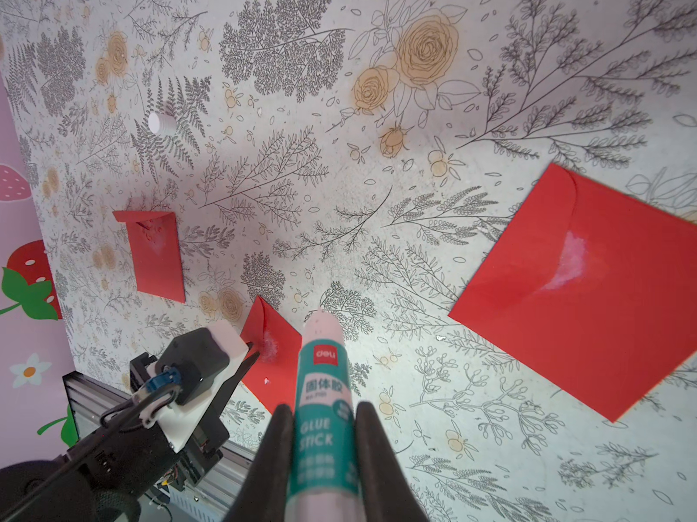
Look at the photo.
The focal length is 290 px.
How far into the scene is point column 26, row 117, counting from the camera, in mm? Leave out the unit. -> 460
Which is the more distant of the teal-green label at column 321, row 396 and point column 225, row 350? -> point column 225, row 350
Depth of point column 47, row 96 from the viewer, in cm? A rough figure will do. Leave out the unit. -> 42
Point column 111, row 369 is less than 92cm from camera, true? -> Yes.
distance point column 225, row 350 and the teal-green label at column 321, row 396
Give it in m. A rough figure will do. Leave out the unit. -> 0.14
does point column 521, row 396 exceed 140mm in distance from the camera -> Yes.
